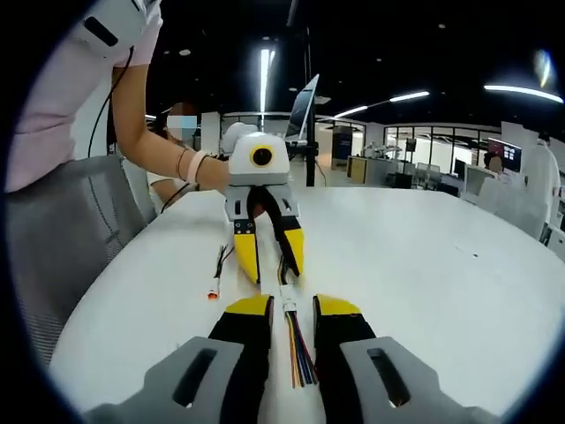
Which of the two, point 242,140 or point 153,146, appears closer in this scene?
point 242,140

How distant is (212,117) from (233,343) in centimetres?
651.9

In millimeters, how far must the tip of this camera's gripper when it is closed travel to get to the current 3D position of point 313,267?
89

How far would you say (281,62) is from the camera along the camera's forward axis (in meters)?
2.75

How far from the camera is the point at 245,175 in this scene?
22.0 centimetres

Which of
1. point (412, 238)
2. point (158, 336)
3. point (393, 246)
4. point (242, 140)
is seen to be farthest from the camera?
point (412, 238)

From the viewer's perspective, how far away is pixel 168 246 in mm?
239

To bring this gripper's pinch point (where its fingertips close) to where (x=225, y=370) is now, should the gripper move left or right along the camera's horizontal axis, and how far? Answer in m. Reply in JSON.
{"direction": "left", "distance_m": 0.033}

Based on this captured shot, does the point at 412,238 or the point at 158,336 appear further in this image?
the point at 412,238

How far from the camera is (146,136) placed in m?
0.26

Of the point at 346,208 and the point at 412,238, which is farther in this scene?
the point at 346,208

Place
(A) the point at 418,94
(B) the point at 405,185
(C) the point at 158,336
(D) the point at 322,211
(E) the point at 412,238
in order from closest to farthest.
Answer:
(C) the point at 158,336
(E) the point at 412,238
(D) the point at 322,211
(A) the point at 418,94
(B) the point at 405,185

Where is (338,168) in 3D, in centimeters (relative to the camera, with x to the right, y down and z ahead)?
(153.0, -146.5, 551.7)

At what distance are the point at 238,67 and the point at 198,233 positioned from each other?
4.02 metres

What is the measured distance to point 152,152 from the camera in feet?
0.88

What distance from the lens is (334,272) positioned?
8.04 inches

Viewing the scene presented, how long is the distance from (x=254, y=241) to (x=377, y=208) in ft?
1.23

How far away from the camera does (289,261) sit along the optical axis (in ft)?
0.59

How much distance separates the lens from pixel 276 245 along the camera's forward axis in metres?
0.26

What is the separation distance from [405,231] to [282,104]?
586.0cm

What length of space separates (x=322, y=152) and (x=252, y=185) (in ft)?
18.75

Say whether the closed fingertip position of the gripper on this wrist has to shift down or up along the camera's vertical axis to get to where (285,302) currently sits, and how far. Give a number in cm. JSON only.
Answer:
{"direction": "down", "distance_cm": 2.3}

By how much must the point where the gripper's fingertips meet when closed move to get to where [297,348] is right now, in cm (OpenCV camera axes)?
(-0.6, 4.1, -1.7)

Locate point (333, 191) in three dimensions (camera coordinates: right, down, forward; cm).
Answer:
(14.4, -7.9, 59.4)

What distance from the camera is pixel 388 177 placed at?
14.650ft

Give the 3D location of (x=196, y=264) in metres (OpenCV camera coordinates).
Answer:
(-0.115, 0.061, 0.206)

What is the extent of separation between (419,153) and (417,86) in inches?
95.12
